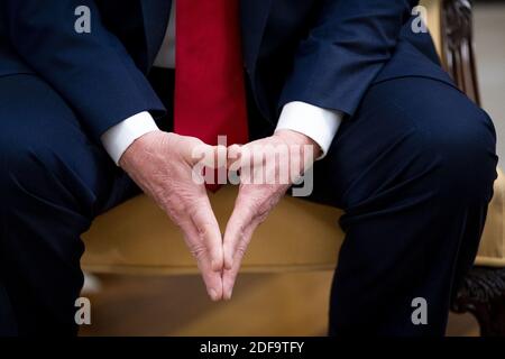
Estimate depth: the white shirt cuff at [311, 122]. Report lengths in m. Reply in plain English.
In this image, the depth of the white shirt cuff at [311, 122] is roughly 1.41 metres.
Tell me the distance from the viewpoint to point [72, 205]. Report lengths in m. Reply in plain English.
From the viewpoint of this photo, point [72, 205] is 1.39 metres away.
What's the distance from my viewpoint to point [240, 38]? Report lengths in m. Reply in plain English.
The depth at point [240, 38] is 1.47 metres.
